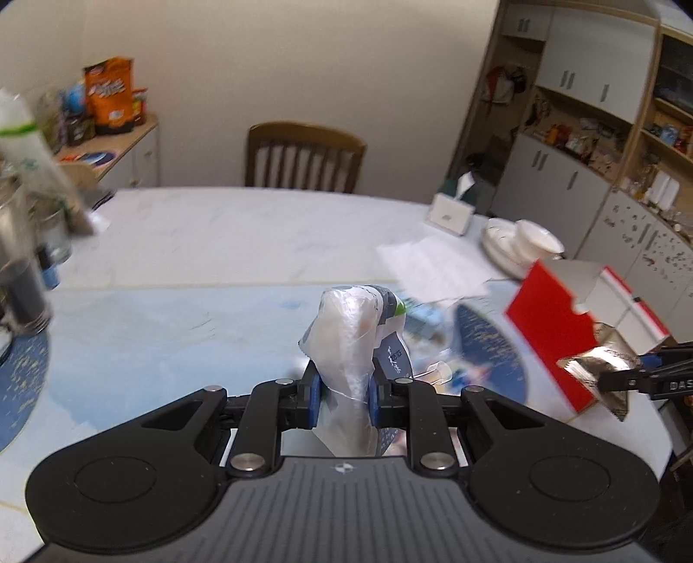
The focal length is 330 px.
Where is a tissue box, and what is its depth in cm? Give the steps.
Location: (451, 214)
Edges: (430, 206), (469, 222)
Span in pixels = sqrt((469 - 430)^2 + (222 - 206)^2) = 42 px
Real span: about 8.9 cm
Depth = focal length * real span / span in pixels = 330 * 8.9 / 42 = 69.9 cm
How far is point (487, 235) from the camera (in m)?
0.593
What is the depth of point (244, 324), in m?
0.356
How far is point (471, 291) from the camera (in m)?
0.505
